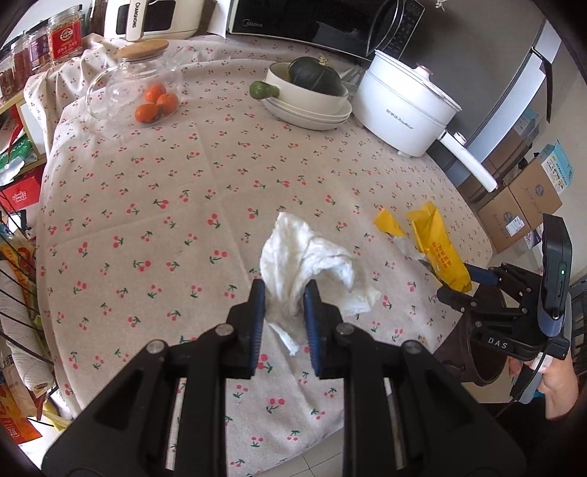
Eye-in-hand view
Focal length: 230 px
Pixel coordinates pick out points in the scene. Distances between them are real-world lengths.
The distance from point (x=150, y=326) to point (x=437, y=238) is 31.0 centimeters.
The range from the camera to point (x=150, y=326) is 16.0 centimeters.
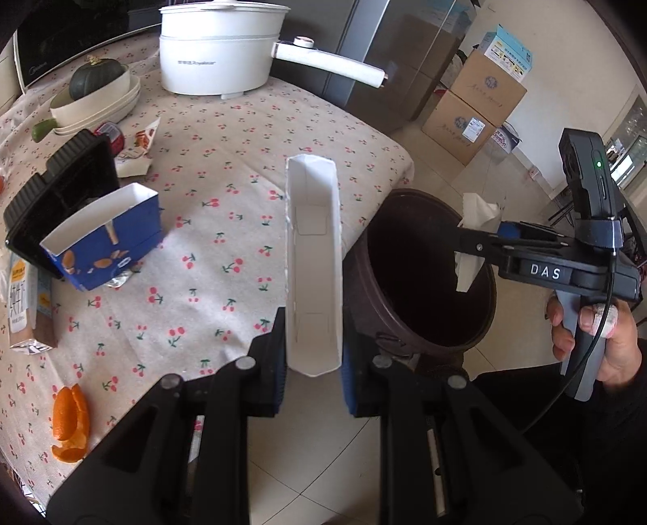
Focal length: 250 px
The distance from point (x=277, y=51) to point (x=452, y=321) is 57.3 centimeters.
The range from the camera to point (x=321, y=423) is 42.4 centimeters.
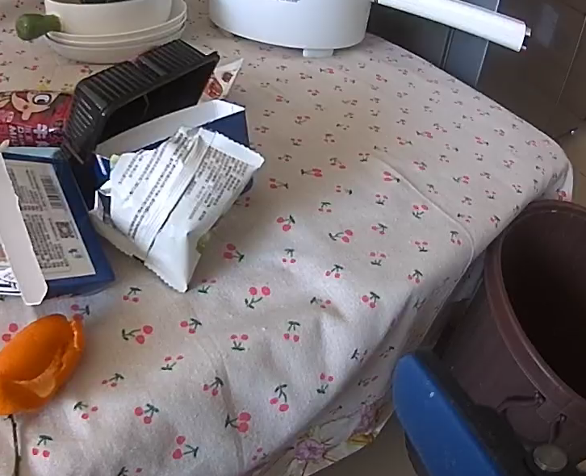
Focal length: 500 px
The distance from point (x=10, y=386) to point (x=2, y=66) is 43.9 centimeters.
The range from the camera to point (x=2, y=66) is 48.1 centimeters.
